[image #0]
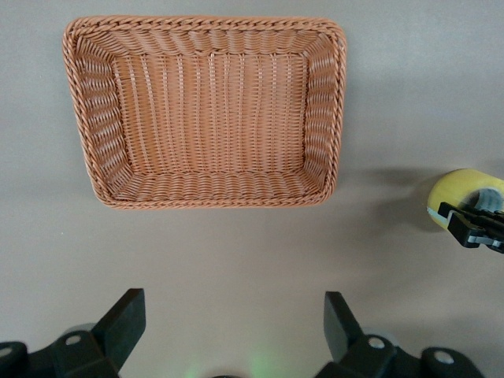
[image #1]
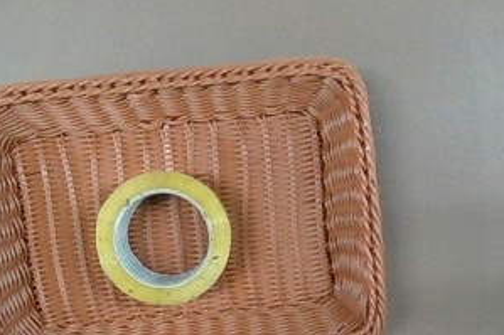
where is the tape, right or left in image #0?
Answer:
Right.
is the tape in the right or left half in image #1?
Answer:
Left.
